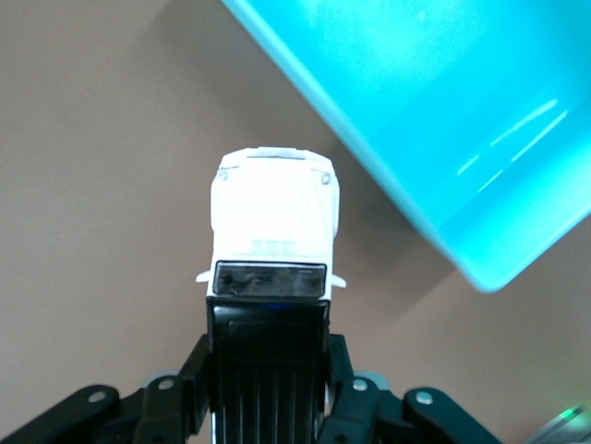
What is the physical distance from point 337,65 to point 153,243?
217 millimetres

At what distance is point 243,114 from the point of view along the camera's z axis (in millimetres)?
294

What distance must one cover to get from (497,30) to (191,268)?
13.01 inches

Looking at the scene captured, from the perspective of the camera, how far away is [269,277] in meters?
0.128

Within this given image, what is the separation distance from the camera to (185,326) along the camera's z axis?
0.331 metres

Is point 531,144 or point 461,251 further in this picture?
point 531,144

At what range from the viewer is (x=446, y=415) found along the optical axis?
9.9cm

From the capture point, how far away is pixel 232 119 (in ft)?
0.966

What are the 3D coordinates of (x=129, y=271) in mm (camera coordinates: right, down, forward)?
(-149, 43, 316)

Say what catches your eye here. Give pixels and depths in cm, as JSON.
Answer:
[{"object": "jeep", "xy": [273, 217], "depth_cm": 13.4}]

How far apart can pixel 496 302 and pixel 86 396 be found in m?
0.359

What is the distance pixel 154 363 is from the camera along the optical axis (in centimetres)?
33.7

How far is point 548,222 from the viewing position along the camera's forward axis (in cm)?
24.3

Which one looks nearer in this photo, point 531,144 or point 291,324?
point 291,324

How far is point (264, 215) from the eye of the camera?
134mm

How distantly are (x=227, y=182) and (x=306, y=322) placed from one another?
0.194ft

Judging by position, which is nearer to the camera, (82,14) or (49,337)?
(82,14)

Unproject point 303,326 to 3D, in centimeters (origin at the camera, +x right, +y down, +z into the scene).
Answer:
(0.2, 3.6, 12.4)
